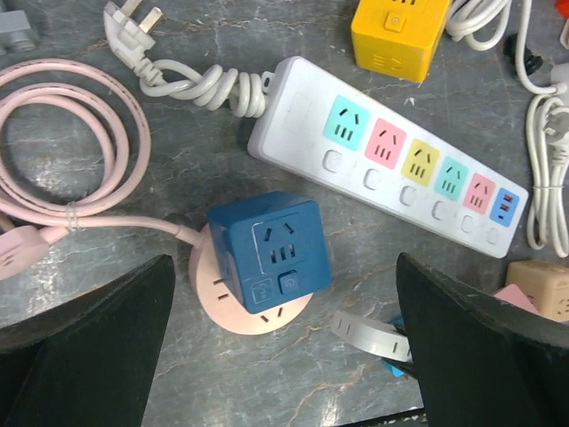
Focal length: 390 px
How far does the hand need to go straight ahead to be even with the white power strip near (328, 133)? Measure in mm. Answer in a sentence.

Looking down the gripper's axis, the fingertips are behind the white power strip near (328, 133) by 154 mm.

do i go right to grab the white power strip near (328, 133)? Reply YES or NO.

YES

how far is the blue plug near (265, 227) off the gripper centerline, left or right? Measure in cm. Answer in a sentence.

To line the gripper up with the blue plug near (265, 227), it needs to move 1.1 cm left.

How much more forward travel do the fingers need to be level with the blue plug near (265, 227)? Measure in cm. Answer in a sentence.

Projected onto the approach axis, the distance from the fingertips to the blue plug near (265, 227) comes to 5.8 cm.

